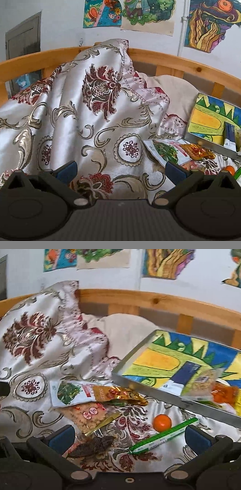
Q1. Say the depth of the orange packet at pixel (224, 394).
A1. That's 312 millimetres.

Q2. Between the dark snack at pixel (93, 446) and the spot at pixel (179, 386), which is nearer the lens?
A2. The dark snack at pixel (93, 446) is nearer the lens.

Q3. How far back from the lens is the gold packet at pixel (118, 395)?
A3. Looks like 333 millimetres.

Q4. Find the real distance, not the image one, between the white-green packet at pixel (69, 391) and the gold packet at pixel (118, 395).
A4. It's about 98 millimetres.

Q5. I need to know if the white-green packet at pixel (69, 391) is closer than 500 millimetres to the camera. (Y/N)
A5. Y.

Q6. distance from the spot at pixel (25, 362) to the grey tray at pixel (214, 409)?
A6. Approximately 438 millimetres.

Q7. What distance is there between the green stick pack at pixel (164, 437) and the wooden rail at pixel (173, 303)?
A7. It's about 418 millimetres.

